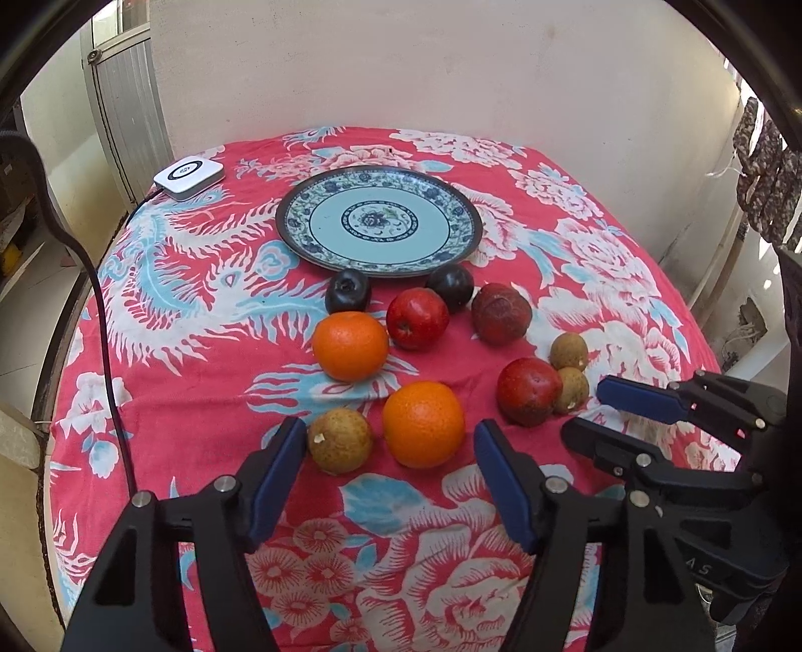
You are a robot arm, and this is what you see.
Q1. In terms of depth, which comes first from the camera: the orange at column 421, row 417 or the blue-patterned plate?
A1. orange

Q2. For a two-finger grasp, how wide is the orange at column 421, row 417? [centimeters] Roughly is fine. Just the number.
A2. 3

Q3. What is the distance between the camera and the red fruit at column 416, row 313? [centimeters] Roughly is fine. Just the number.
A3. 14

